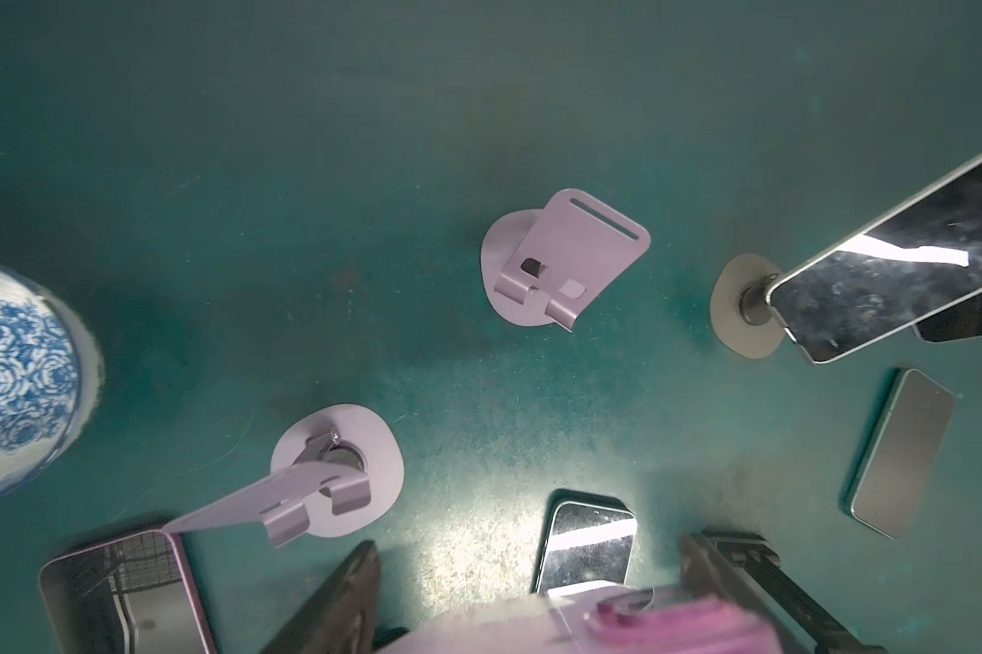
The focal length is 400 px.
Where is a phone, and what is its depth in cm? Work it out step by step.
Location: (885, 498)
Opposite edges: (873, 529), (930, 379)
Size in the image = sqrt((930 - 873)^2 + (529 - 379)^2) = 160 px
Real size ≈ 14.8 cm
Distance = focal length * real size / size in the image = 400 * 14.8 / 160 = 37.0 cm
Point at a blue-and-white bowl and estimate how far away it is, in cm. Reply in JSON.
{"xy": [56, 374], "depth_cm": 19.4}
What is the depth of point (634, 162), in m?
0.320
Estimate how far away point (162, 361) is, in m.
0.251
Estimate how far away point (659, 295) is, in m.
0.327
